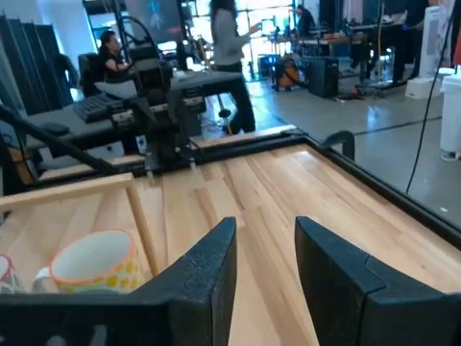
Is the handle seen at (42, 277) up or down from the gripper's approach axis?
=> Down.
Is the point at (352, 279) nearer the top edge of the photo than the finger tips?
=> No.
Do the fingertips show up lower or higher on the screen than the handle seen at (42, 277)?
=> Higher.
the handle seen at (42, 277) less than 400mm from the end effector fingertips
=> Yes.
